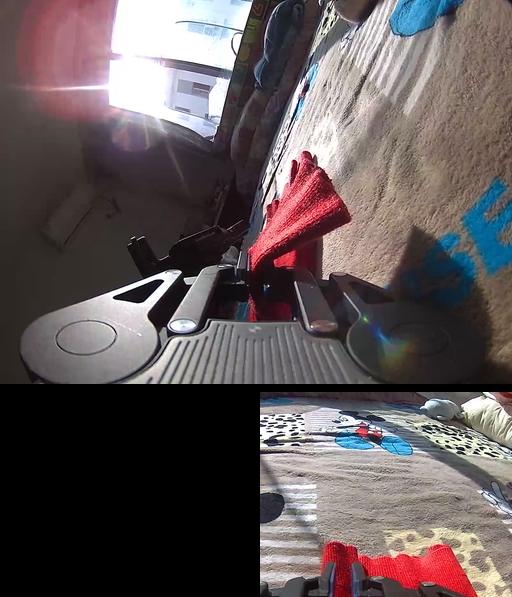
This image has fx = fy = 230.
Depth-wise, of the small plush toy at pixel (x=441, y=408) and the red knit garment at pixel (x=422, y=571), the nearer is the red knit garment.
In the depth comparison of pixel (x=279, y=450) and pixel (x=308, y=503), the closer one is pixel (x=308, y=503).
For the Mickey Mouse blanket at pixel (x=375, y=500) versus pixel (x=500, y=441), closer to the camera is the Mickey Mouse blanket at pixel (x=375, y=500).
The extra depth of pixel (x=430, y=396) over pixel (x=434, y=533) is 791 mm.
